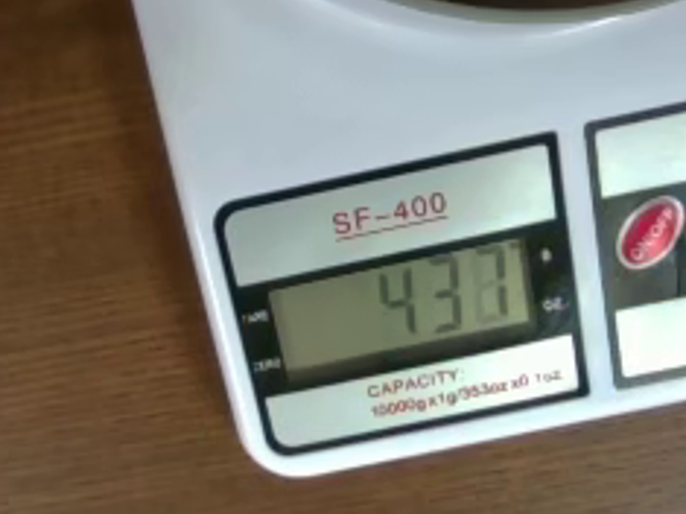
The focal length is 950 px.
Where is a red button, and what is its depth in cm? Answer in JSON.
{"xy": [655, 226], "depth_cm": 18.8}
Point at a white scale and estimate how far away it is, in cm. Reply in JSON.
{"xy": [544, 226], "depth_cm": 18.8}
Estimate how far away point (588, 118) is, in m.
0.182
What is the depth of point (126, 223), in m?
0.210
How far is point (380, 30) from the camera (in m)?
0.177
